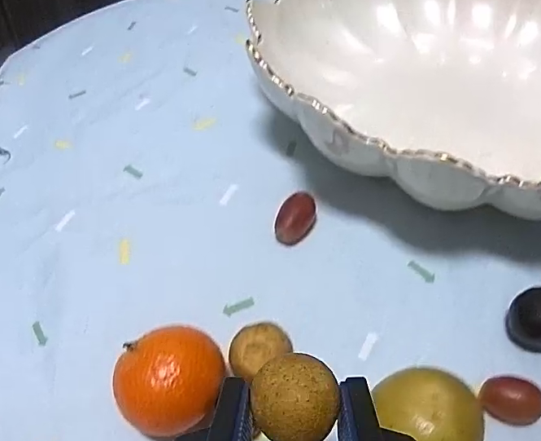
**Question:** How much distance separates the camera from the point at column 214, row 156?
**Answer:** 29.9 centimetres.

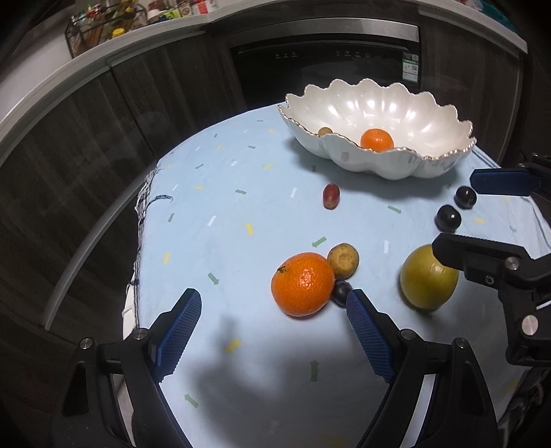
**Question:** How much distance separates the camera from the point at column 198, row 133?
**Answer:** 41.5 centimetres.

